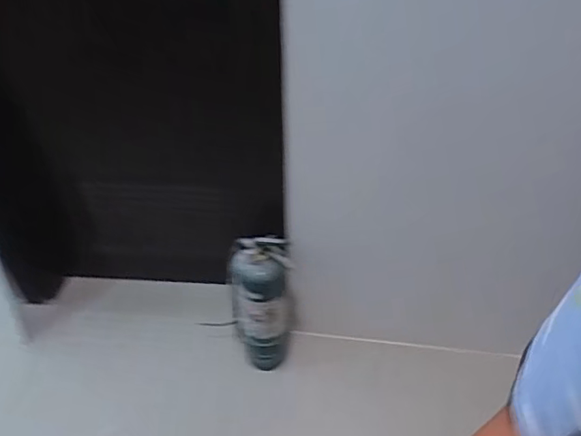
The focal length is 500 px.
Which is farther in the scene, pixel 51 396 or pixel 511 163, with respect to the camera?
pixel 51 396

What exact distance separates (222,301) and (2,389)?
0.664 m

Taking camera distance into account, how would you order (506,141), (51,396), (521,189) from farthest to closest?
1. (51,396)
2. (521,189)
3. (506,141)

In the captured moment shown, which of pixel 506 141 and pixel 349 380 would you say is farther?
pixel 349 380

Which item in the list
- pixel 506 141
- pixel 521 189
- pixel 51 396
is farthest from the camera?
pixel 51 396

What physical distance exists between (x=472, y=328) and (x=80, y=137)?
1.111m

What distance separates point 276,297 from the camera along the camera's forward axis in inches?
48.21

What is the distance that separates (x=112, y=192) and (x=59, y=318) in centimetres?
45.1

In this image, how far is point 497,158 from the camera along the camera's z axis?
604 mm

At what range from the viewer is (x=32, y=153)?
1.367 meters

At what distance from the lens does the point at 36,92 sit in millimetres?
1166

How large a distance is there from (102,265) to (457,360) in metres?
1.166

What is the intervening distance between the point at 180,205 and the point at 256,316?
44.1 cm

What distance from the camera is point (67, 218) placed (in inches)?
59.45

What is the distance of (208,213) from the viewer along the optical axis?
153.3cm

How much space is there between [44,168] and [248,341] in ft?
2.425

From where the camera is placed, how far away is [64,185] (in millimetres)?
1423

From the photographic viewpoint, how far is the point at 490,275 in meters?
0.964

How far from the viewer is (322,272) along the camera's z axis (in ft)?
3.395

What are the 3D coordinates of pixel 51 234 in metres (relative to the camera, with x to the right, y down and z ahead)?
(-0.737, 0.051, 1.540)

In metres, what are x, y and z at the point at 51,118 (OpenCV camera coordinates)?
(-0.593, -0.247, 1.242)

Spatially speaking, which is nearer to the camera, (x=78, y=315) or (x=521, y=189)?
(x=521, y=189)

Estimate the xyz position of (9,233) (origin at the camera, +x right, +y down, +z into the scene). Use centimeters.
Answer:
(-85.1, 4.6, 151.4)
